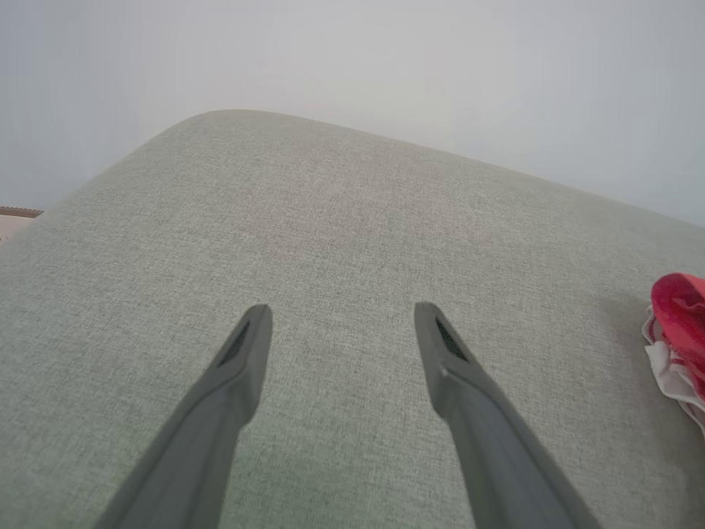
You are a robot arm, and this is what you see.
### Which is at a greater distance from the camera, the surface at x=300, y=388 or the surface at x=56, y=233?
The surface at x=56, y=233 is deeper.

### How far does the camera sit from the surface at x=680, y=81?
About 45.9 cm.

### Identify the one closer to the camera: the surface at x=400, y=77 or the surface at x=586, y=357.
The surface at x=586, y=357 is nearer the lens.

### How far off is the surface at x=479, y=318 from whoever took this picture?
Maybe 22.2 cm.

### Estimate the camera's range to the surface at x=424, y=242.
About 26.6 cm.

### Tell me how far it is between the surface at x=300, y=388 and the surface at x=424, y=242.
Best guess: 14.2 cm.

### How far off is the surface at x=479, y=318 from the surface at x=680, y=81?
My estimate is 52.4 cm.

